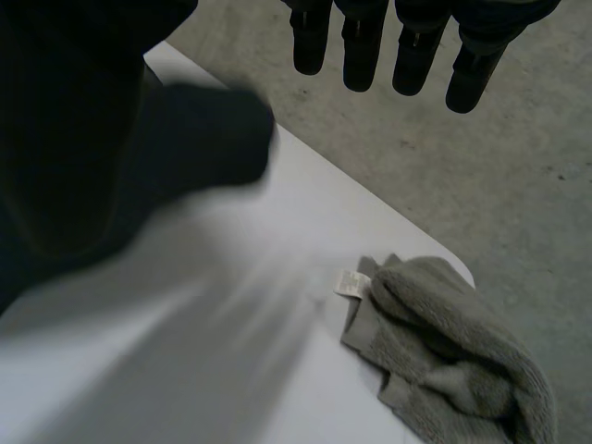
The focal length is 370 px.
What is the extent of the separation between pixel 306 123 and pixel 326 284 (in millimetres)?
403

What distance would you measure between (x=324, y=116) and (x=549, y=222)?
17.00 inches

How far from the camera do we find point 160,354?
8.96 inches

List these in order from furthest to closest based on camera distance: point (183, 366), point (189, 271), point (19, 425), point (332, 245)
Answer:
point (332, 245) > point (189, 271) > point (183, 366) > point (19, 425)

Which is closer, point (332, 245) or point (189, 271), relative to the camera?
point (189, 271)

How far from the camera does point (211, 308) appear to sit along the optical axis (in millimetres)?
274

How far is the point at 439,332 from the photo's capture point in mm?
325

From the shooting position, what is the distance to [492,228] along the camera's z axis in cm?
65.2

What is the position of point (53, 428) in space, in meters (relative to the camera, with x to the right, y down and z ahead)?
(-0.115, 0.101, 0.174)

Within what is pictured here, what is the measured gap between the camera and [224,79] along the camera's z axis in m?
0.709

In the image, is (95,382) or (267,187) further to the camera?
(267,187)

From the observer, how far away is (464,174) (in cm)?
63.3

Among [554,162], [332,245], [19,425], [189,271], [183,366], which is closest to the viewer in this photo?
[19,425]

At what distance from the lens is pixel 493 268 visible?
68.1 cm

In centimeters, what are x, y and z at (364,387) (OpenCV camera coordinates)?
(6.0, 14.1, 30.4)

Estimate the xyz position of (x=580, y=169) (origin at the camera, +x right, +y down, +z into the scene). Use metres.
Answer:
(0.454, -0.078, 0.570)

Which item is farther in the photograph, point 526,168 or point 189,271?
point 526,168

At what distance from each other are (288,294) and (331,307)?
0.049 meters

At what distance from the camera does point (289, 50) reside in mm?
651

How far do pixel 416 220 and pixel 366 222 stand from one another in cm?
18.4

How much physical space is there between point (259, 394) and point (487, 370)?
0.190 m

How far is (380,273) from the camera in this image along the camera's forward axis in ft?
1.192

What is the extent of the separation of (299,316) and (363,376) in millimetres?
74
